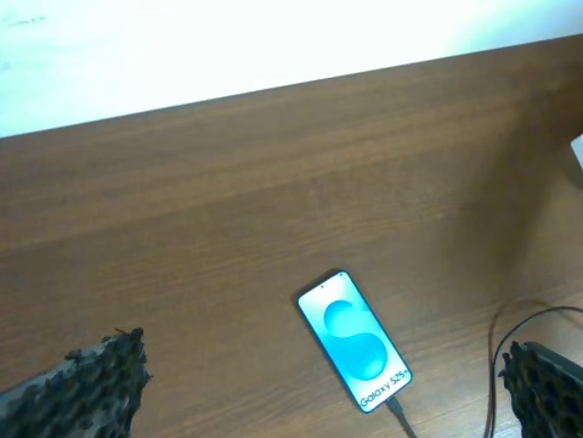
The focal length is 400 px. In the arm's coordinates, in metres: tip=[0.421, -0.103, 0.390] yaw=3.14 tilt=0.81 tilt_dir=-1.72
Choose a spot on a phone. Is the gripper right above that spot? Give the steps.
Phone: pixel (374, 372)
Where the gripper would land: (282, 358)
Error right in the picture ≈ 0.110 m
Error up in the picture ≈ -0.015 m
Picture right, in the arm's axes = (cos(yaw), sin(yaw)) = (cos(3.14), sin(3.14)) = (-1.000, 0.002)
Picture up, in the arm's axes = (-sin(yaw), cos(yaw)) = (-0.002, -1.000)
Move = error right · picture right + error up · picture up = 0.110 · (-1.000, 0.002) + (-0.015) · (-0.002, -1.000) = (-0.110, 0.015) m
Target = tip + move = (0.421, -0.103) + (-0.110, 0.015) = (0.311, -0.088) m
Length of the move = √((-0.110)² + 0.015²) = 0.111 m
Lined up (within 0.02 m)? 0.111 ≥ 0.02, so no
